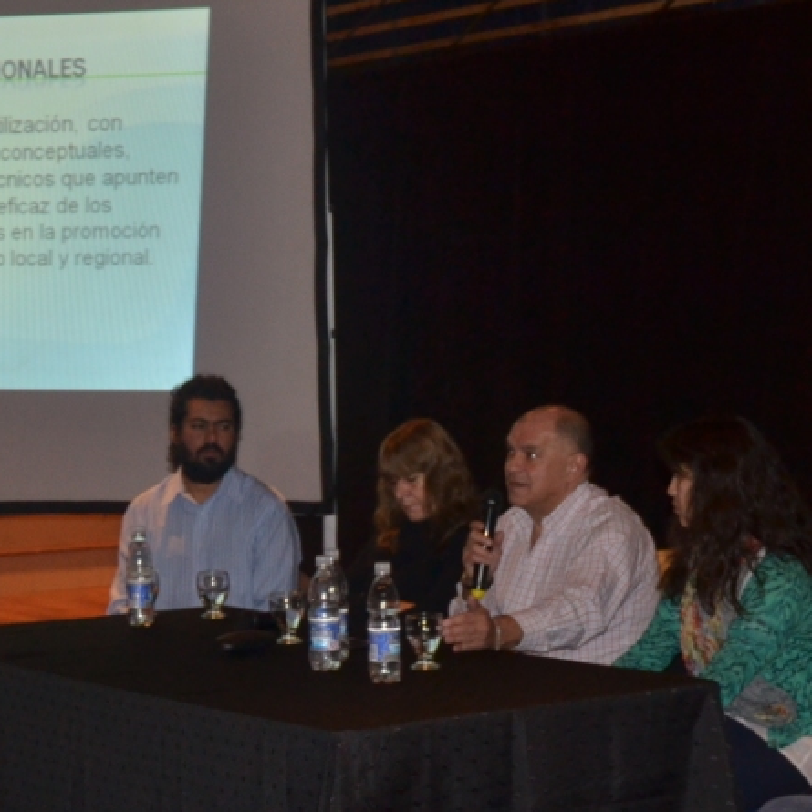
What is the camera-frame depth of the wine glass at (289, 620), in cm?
533.7
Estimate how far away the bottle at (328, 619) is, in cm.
493.6
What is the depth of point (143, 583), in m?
5.63
